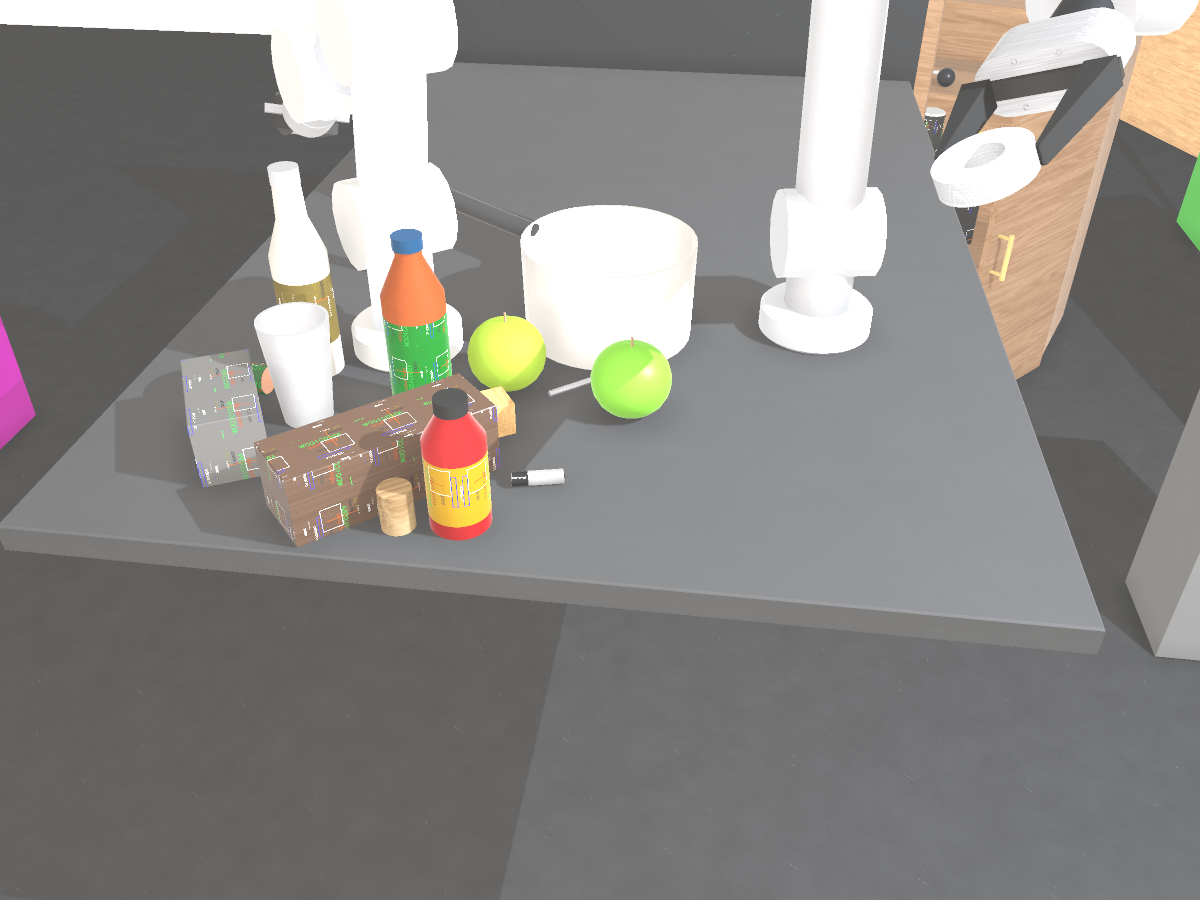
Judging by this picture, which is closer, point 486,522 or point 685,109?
point 486,522

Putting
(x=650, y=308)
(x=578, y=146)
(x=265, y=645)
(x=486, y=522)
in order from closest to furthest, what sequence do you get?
(x=486, y=522) → (x=650, y=308) → (x=578, y=146) → (x=265, y=645)

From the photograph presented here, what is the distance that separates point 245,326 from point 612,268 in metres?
0.448

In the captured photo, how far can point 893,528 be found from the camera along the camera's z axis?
961mm

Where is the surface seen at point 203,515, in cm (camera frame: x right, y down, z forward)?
(-36.3, 6.0, 97.3)

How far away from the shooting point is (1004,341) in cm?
255.6

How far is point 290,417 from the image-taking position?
3.552ft

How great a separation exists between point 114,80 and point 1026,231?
4148 millimetres

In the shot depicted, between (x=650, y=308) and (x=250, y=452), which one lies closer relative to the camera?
(x=250, y=452)

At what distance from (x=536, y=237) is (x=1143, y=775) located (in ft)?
4.295

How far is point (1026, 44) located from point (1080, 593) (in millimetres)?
444

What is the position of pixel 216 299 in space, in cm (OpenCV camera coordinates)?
(-47.8, -18.7, 132.3)

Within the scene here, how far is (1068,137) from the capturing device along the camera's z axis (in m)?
0.741

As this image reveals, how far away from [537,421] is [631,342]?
5.05 inches

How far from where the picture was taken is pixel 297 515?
0.918 meters

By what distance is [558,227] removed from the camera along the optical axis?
1270 millimetres

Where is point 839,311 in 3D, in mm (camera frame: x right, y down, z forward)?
(274, -159, 1217)

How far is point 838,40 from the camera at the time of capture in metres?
1.064

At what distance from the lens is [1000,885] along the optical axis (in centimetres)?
155.0

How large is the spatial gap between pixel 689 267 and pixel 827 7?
0.293m

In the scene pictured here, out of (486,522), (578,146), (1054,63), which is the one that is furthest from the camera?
(578,146)

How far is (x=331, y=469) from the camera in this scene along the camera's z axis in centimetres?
91.6

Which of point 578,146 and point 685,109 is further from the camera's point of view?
point 685,109
